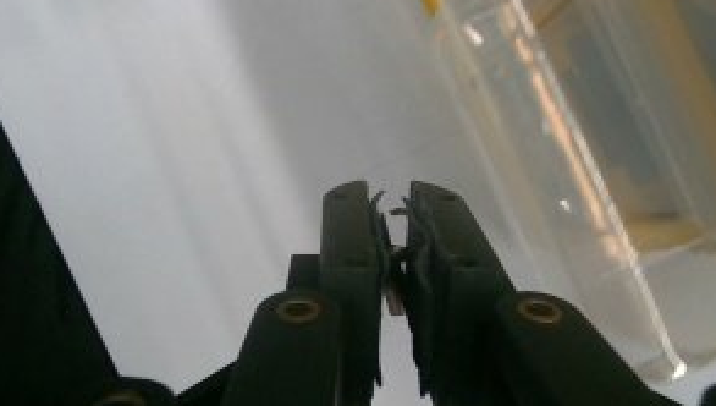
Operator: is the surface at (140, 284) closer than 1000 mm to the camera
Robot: yep
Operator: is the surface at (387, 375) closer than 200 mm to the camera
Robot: nope
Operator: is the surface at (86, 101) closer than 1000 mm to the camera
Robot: yep
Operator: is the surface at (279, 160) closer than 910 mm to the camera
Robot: yep
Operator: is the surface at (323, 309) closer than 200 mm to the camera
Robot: yep
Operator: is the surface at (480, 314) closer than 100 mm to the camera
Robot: yep
